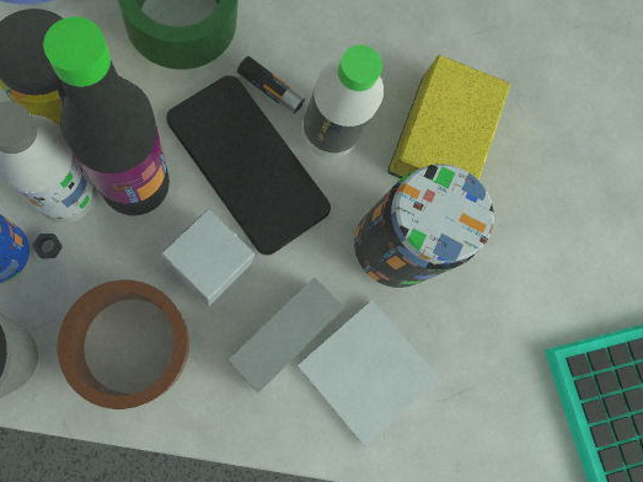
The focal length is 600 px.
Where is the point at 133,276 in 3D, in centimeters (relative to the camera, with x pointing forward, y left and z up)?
(49.6, 15.9, -3.0)

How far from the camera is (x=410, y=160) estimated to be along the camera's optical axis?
0.516 metres

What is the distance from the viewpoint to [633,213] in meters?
0.586

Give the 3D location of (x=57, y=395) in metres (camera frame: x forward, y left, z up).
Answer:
(0.466, 0.212, -0.124)

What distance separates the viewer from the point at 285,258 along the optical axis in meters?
0.521

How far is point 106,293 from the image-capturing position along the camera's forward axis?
443mm

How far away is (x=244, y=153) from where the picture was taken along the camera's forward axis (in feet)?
1.725

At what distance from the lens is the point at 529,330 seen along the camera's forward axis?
54.5 centimetres

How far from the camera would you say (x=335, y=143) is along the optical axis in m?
0.510

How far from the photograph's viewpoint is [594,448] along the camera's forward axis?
1.701 ft

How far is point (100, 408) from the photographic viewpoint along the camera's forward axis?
1.542 ft

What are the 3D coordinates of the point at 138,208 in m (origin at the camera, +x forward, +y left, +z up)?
(0.487, 0.152, 0.027)
